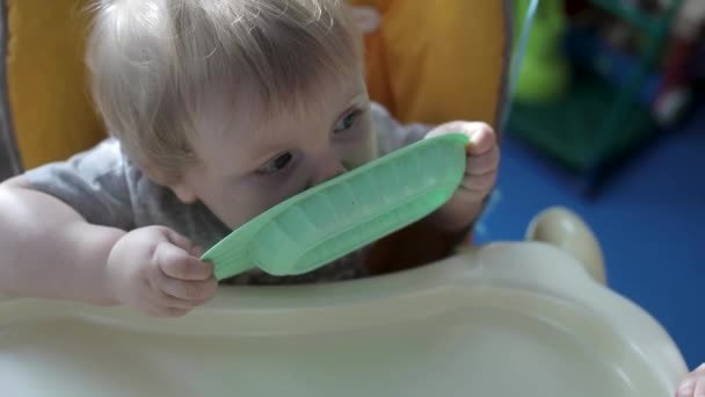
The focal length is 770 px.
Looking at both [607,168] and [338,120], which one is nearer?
[338,120]

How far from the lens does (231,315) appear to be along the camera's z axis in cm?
54

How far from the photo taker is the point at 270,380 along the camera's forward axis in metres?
0.53

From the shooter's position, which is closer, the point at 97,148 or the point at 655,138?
the point at 97,148

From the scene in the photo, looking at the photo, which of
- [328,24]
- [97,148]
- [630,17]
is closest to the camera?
[328,24]

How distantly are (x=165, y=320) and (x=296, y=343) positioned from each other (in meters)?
0.09

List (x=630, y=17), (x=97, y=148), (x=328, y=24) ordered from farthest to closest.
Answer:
(x=630, y=17) > (x=97, y=148) > (x=328, y=24)

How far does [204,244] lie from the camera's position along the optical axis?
62cm

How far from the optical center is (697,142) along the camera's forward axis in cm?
140

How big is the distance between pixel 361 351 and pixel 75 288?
20cm

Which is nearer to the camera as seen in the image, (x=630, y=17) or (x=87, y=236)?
(x=87, y=236)

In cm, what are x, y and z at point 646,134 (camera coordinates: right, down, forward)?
(53, -12, 139)

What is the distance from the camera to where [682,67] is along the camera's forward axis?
4.52 ft

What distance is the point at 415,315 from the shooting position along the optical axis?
56cm

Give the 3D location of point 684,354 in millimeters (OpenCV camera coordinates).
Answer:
(486, 228, 1127)

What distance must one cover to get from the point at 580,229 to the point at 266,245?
0.95 feet

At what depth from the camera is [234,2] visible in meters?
0.47

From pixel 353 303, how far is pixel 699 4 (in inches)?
40.7

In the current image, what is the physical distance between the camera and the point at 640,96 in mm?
1409

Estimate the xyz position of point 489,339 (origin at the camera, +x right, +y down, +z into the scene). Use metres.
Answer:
(0.10, 0.10, 0.55)

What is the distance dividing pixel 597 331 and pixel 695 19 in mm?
963

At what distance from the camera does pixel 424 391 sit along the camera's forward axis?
1.72 feet

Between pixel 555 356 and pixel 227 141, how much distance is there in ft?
0.89
